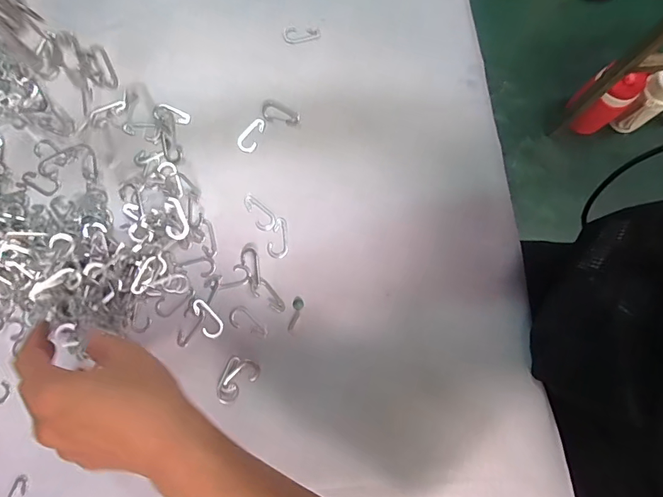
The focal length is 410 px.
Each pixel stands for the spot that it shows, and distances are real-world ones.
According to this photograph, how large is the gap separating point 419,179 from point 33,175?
14.17 inches

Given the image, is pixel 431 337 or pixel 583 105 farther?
pixel 583 105

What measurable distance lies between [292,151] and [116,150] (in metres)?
0.165

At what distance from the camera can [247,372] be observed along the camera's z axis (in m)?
0.351

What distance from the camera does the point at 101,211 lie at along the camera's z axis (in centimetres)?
37.0

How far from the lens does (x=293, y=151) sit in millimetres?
396

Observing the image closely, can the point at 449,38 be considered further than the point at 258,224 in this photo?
Yes

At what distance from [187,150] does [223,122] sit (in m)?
0.044

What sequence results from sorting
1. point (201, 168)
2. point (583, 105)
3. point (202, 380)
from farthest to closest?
point (583, 105), point (201, 168), point (202, 380)

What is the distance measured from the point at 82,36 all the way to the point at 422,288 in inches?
16.29

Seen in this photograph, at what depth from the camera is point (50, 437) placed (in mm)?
223

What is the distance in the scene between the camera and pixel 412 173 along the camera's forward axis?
0.386m

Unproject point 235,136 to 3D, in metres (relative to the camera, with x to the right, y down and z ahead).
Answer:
(-0.093, -0.108, 0.397)

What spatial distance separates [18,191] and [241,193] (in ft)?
0.668

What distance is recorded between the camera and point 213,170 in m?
0.387

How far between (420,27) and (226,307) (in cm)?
33.8

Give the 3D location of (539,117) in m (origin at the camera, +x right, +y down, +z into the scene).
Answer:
(0.648, -0.409, 1.285)

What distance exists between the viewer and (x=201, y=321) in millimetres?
357

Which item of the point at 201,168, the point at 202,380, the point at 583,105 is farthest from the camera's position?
the point at 583,105

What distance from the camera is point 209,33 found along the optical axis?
412mm

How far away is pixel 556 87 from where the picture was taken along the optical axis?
4.185 ft

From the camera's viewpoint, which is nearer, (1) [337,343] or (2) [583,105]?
(1) [337,343]

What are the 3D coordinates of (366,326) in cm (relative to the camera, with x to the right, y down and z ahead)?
(3.0, 6.9, 36.2)
